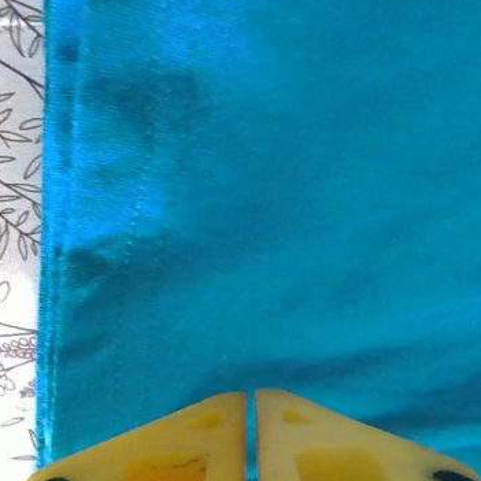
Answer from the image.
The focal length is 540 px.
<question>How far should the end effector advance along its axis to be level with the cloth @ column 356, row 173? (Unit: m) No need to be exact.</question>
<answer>0.04 metres</answer>
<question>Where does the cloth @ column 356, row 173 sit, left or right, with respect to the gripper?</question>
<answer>right</answer>
